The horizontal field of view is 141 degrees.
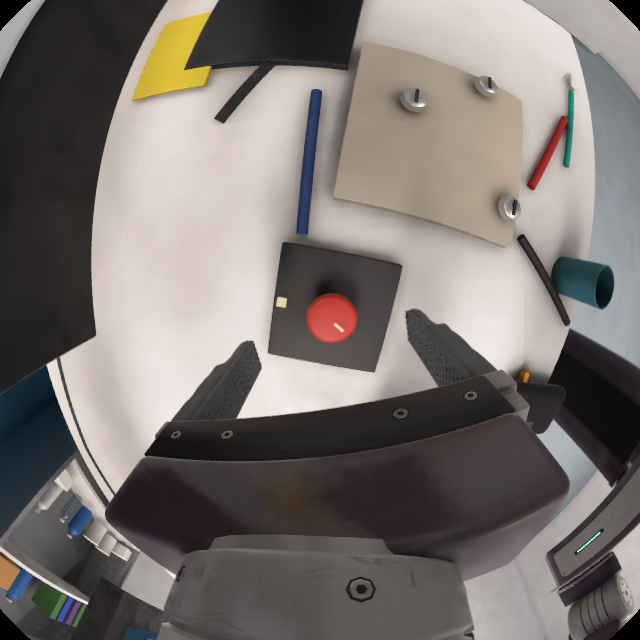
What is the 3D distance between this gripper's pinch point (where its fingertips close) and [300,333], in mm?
87

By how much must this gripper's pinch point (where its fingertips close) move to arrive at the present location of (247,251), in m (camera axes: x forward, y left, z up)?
(0.073, 0.083, 0.087)

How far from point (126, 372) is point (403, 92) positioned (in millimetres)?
511

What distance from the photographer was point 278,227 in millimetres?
249

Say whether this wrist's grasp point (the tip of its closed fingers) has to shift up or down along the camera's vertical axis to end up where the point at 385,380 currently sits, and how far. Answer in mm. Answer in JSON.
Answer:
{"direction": "down", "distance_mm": 56}

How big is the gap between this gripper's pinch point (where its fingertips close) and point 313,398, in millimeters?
148

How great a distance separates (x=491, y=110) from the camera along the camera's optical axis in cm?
17.4

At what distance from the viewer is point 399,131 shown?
7.72 inches

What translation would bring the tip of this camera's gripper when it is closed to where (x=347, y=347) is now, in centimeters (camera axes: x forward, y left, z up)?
(8.5, -2.1, -1.4)

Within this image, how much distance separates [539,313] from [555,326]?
1.84 inches

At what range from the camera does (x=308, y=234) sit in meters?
0.25

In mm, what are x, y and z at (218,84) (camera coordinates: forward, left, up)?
(196, 117, 272)

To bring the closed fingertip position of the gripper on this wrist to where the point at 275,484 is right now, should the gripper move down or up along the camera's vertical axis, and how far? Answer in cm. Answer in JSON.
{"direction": "down", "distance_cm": 2.1}

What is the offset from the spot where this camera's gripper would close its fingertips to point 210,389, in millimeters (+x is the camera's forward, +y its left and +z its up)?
(-62, 64, -21)

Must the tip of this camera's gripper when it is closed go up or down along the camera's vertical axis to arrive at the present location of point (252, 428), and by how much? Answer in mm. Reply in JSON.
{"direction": "down", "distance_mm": 17}

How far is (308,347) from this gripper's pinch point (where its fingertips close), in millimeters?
90

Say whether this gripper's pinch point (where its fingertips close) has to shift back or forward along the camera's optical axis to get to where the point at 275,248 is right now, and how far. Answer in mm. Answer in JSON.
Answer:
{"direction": "forward", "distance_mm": 71}

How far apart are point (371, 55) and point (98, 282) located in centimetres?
44.8

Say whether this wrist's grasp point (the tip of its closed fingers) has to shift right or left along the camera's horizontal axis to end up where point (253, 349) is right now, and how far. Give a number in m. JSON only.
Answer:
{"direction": "left", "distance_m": 0.055}

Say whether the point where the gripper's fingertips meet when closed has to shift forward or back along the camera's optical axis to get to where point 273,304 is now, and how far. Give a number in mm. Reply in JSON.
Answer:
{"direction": "forward", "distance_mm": 75}
